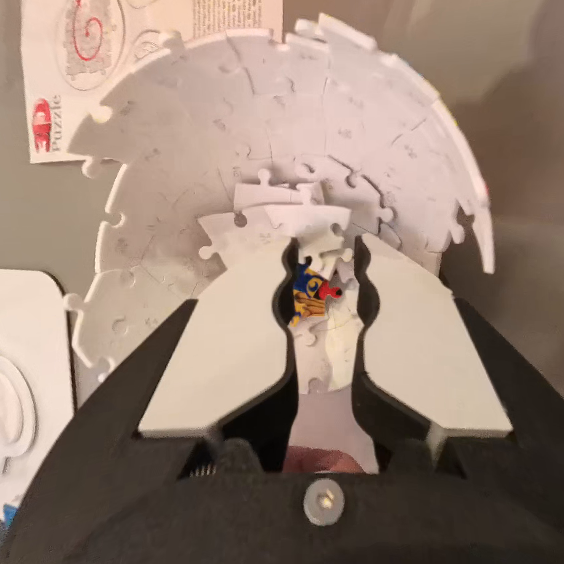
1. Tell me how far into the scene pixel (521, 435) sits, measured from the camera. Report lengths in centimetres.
About 5.7 centimetres.
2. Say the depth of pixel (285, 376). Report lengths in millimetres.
About 73 millimetres.
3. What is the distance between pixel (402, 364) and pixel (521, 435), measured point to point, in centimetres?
About 2.4 centimetres.
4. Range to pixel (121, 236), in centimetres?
About 13.0 centimetres.
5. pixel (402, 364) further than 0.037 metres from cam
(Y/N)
Y.
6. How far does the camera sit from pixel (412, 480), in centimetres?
About 5.0 centimetres.
